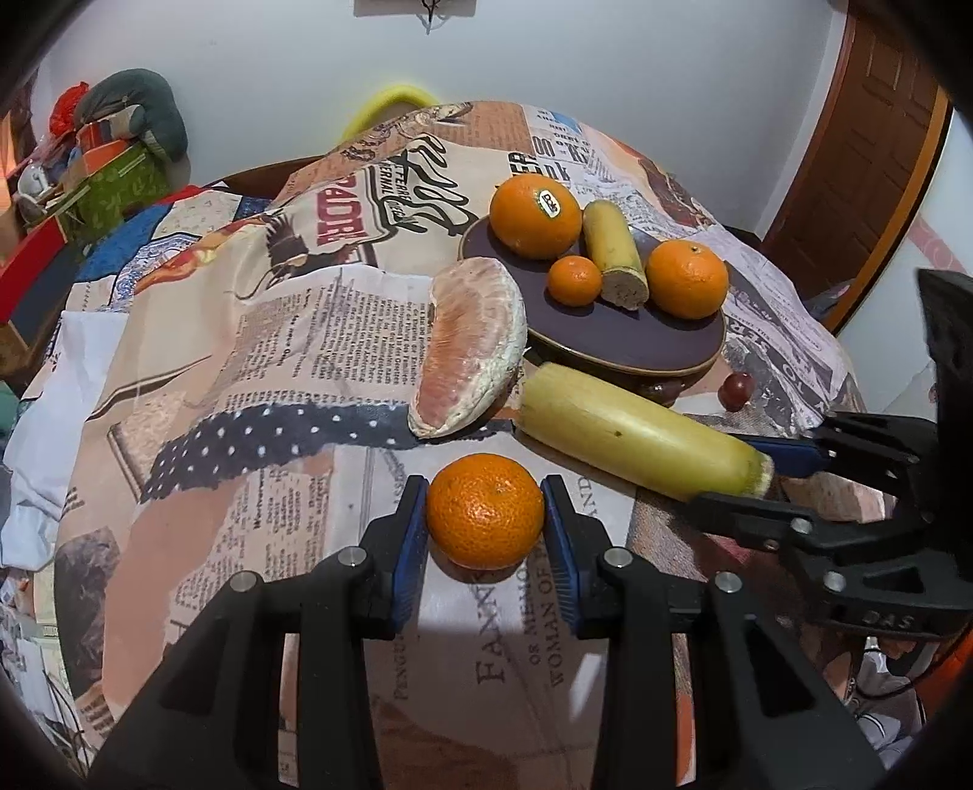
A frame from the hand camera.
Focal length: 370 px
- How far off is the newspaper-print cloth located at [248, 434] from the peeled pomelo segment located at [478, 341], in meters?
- 0.110 meters
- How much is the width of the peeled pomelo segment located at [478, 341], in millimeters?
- 42 millimeters
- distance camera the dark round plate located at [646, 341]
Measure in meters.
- 0.216 meters
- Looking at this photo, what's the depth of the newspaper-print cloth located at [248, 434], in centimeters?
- 13.8 centimeters
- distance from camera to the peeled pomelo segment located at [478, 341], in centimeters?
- 16.2 centimeters
